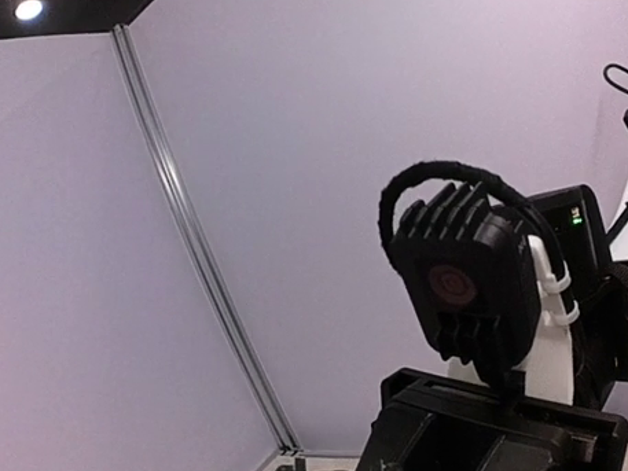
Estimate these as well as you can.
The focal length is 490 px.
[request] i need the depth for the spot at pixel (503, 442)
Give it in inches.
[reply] Roughly 5.4 inches from the viewpoint.
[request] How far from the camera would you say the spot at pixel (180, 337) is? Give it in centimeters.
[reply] 86.3 centimeters from the camera.
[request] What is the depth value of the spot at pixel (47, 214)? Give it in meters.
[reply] Around 0.720 meters.
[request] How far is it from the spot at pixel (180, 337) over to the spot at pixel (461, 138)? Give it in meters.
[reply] Around 0.597 meters.
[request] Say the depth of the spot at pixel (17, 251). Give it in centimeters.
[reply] Approximately 66.4 centimeters.
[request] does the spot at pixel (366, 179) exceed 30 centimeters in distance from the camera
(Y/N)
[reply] Y
